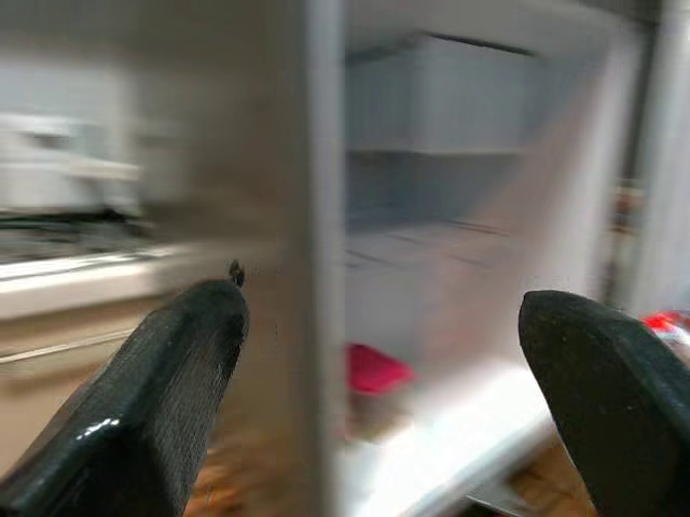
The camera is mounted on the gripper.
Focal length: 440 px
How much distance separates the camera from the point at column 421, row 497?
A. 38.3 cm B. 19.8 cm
A. 38.3 cm

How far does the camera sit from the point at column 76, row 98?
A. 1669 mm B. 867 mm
B. 867 mm

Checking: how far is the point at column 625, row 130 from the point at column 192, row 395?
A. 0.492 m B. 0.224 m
A. 0.492 m

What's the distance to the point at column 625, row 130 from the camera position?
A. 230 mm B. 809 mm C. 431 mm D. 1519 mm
C. 431 mm

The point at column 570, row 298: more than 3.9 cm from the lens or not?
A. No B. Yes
B. Yes

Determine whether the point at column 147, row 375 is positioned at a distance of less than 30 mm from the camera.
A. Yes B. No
B. No

